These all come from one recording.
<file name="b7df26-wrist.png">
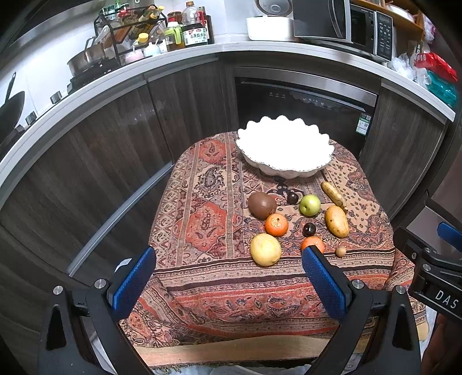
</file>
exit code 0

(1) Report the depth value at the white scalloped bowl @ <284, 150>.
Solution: Somewhere near 52.9 centimetres.
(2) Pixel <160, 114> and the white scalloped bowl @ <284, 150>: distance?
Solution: Estimated: 42.0 centimetres.
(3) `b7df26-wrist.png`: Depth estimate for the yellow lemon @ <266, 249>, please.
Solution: That's 28.8 centimetres.
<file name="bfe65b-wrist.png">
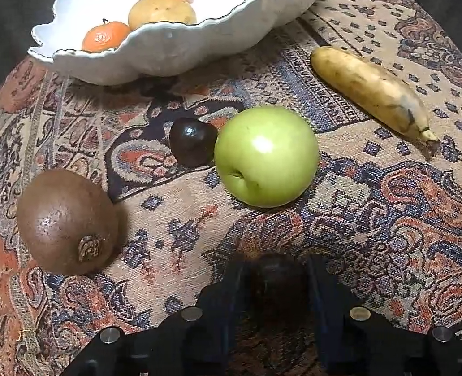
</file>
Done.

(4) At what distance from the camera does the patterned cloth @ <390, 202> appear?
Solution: 12.9 centimetres, roughly.
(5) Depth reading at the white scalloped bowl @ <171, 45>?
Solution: 13.7 centimetres, roughly.
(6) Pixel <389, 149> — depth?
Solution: Roughly 14.1 centimetres.
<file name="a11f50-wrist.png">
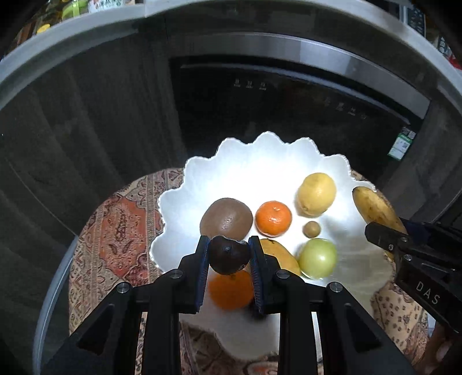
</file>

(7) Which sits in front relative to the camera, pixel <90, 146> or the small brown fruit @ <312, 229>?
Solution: the small brown fruit @ <312, 229>
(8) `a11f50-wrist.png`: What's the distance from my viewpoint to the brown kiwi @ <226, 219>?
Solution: The depth is 18.9 centimetres.
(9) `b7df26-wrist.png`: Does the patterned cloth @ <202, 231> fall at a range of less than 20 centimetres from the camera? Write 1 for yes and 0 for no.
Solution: 0
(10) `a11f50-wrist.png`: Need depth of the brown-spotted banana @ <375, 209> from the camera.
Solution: Looks like 12.0 centimetres.
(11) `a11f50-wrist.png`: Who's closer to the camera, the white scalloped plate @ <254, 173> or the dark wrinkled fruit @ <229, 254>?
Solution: The dark wrinkled fruit is closer.
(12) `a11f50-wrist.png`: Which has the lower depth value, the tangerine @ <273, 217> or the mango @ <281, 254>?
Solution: Pretty sure it's the mango.
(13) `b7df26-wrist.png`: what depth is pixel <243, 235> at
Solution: 36.2 centimetres or so.
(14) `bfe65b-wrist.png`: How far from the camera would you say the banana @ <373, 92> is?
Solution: That's 13.7 centimetres.
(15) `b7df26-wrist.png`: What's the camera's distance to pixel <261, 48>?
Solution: Looks like 47.9 centimetres.
